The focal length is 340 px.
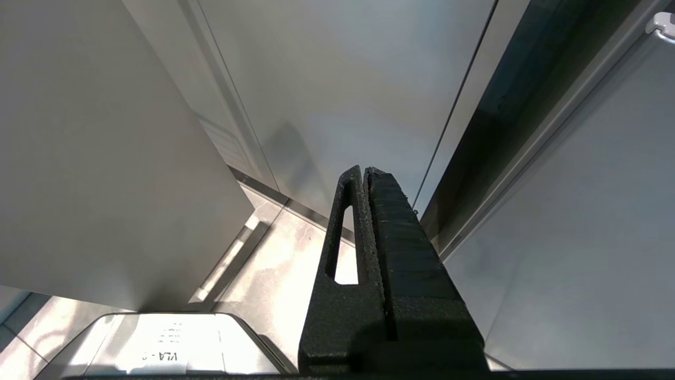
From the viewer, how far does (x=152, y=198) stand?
543mm

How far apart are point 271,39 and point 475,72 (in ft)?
0.754

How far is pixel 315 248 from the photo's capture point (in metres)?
0.891

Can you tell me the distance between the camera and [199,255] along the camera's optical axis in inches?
30.35

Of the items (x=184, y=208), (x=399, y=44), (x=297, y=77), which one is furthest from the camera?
(x=184, y=208)

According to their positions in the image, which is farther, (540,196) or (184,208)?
(184,208)

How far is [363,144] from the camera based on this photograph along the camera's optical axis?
48.1cm

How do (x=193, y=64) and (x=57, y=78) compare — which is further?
(x=193, y=64)

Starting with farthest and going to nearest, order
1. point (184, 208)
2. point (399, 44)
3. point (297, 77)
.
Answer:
point (184, 208) > point (297, 77) > point (399, 44)

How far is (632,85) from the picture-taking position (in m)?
0.209

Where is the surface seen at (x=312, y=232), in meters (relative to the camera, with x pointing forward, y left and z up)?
(0.909, 0.067, -0.109)

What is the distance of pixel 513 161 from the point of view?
1.133 feet

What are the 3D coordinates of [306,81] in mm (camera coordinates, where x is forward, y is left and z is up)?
(425, 40, 137)

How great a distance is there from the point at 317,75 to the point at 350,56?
0.214 feet

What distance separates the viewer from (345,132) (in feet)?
1.569

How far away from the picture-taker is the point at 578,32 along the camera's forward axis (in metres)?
0.258

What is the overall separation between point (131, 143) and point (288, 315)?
53.5cm

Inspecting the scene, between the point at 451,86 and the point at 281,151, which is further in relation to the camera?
the point at 281,151

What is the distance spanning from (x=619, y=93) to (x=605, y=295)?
22.5 centimetres

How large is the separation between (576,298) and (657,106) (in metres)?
0.252

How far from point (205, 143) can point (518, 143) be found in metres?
0.491

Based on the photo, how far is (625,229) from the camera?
27.2 cm

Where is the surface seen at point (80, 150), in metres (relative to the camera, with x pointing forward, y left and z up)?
(0.400, 0.305, 0.049)
